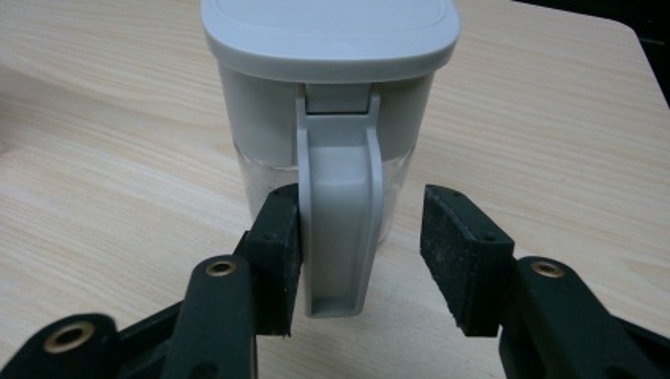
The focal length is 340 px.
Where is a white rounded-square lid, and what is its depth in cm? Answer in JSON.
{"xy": [305, 41], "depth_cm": 9.2}
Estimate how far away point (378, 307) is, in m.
0.16
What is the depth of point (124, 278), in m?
0.16
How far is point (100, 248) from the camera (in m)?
0.17
